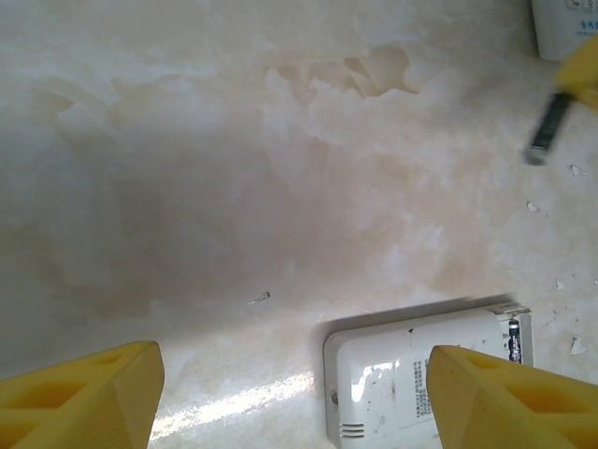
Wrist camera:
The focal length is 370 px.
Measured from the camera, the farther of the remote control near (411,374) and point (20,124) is the remote control near (411,374).
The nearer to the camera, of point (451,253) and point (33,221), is point (33,221).
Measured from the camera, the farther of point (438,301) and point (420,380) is point (438,301).
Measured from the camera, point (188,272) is 14.8 cm away.
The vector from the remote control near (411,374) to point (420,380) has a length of 0.6 cm.
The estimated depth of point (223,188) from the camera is 15.5 cm.
